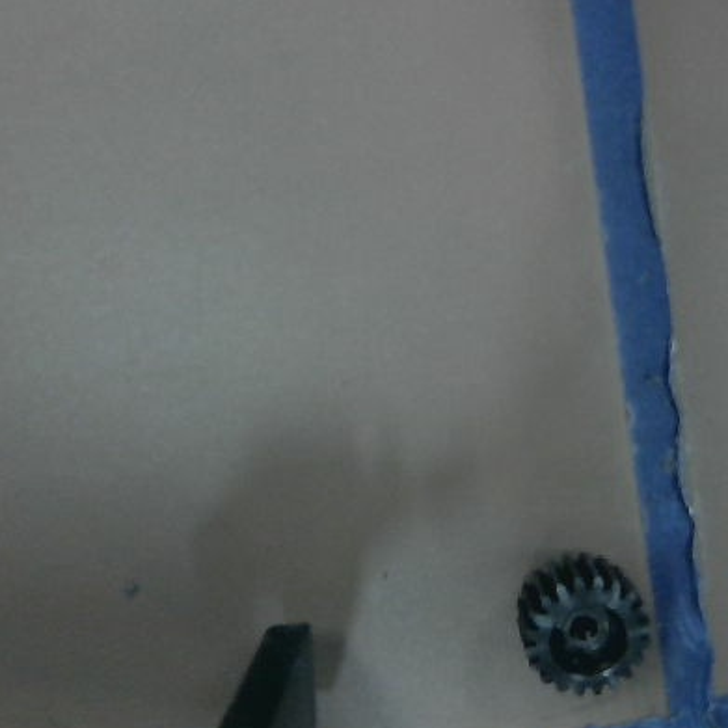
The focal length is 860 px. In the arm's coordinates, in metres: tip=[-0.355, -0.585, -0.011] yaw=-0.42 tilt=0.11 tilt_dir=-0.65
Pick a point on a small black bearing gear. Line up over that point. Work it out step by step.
Small black bearing gear: at (585, 624)
Going straight down, the gripper lands at: (533, 651)
Gap right in the image: about 0.007 m
Gap up in the image: about 0.009 m
Image right, in the arm's axes = (cos(yaw), sin(yaw)) = (cos(-0.42), sin(-0.42)) = (0.913, -0.408)
Image up, in the arm's axes = (-sin(yaw), cos(yaw)) = (0.408, 0.913)
Move = gap right * image right + gap up * image up = 0.007 * (0.913, -0.408) + 0.009 * (0.408, 0.913) = (0.010, 0.005) m
Target = tip + move = (-0.355, -0.585) + (0.010, 0.005) = (-0.345, -0.580) m
Length of the move = sqrt(0.010^2 + 0.005^2) = 0.011 m
Lined up already (within 0.02 m)? 0.011 < 0.02, so yes
